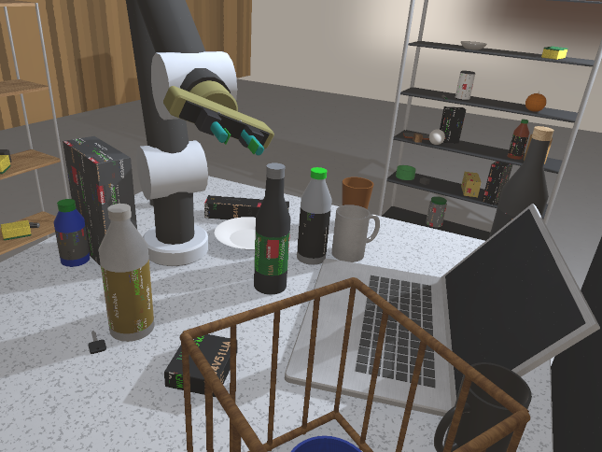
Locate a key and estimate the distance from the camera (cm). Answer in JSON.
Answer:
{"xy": [96, 345], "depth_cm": 72.0}

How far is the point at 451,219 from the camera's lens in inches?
105.89

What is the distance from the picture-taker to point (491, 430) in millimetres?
370

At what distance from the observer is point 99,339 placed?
737 mm

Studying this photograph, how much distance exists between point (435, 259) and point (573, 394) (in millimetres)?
349

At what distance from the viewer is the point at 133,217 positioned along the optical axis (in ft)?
2.87

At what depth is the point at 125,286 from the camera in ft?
2.27

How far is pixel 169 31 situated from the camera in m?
0.74

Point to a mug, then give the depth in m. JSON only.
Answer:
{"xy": [352, 233], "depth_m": 0.965}

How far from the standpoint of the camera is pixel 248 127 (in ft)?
2.15

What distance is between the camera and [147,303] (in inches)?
28.75

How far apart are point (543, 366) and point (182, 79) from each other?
0.69 metres

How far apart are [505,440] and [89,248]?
768 millimetres

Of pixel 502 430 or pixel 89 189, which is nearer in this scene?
pixel 502 430

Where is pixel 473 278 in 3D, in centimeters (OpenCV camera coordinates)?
(29.0, 8.9, 83.9)

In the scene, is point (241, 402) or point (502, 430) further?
point (241, 402)

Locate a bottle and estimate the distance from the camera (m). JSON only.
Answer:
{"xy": [126, 277], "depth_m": 0.688}

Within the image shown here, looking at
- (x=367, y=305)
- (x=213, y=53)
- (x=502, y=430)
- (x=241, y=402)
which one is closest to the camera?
(x=502, y=430)

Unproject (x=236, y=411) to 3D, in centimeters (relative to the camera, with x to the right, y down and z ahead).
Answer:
(-4.8, 13.8, 36.6)

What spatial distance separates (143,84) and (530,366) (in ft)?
2.40
